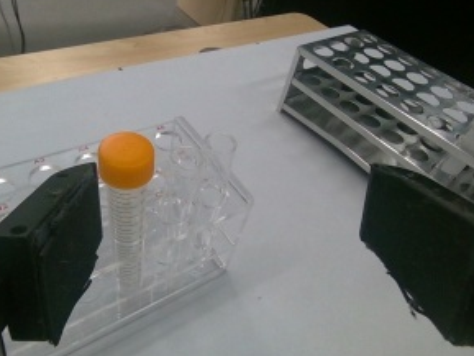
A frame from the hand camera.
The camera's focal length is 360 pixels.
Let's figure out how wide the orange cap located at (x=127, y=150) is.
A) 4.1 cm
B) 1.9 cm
B
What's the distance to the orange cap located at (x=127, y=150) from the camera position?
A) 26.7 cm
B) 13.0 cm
B
